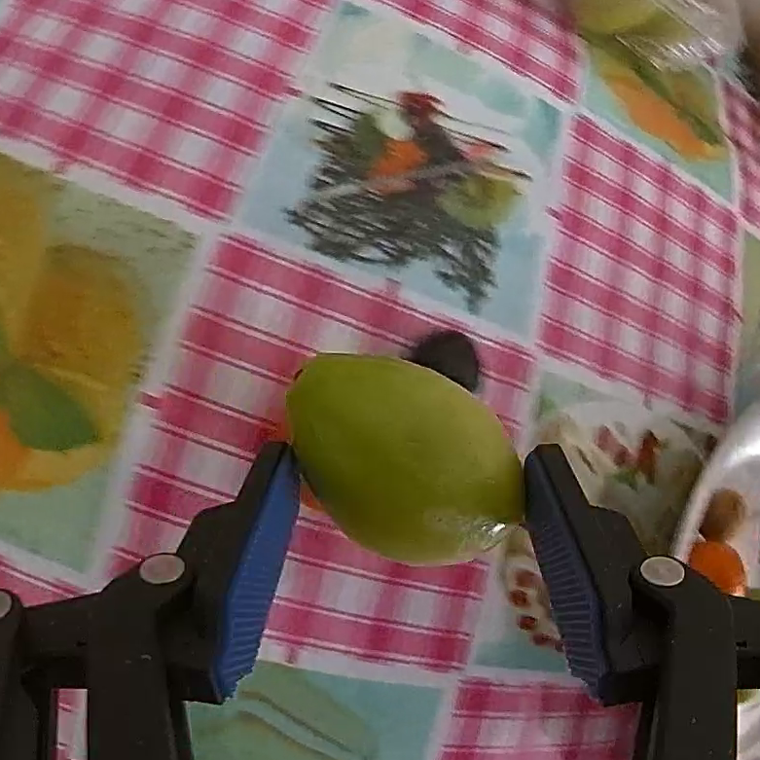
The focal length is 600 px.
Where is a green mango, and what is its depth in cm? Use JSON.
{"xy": [413, 466], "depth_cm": 10.1}
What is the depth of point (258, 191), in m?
0.20
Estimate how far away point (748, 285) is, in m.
0.29
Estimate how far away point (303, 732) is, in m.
0.15
